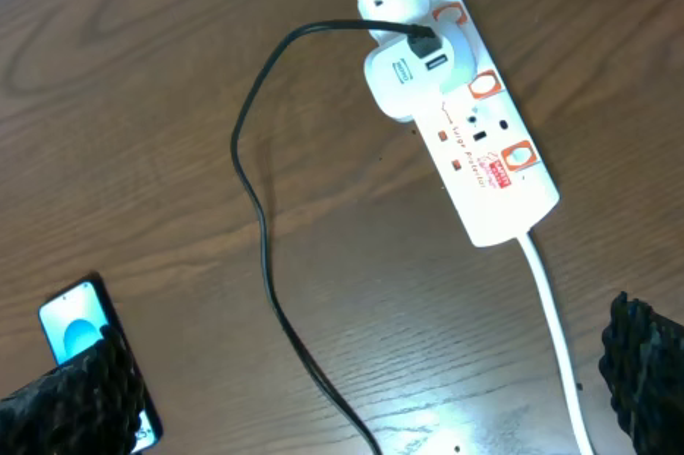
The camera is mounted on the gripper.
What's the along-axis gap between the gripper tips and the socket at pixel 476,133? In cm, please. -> Roughly 23.6 centimeters.
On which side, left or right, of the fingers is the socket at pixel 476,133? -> Right for the socket at pixel 476,133.
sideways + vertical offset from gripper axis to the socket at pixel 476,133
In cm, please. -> The gripper should go 8.2 centimeters to the right and 2.8 centimeters down.
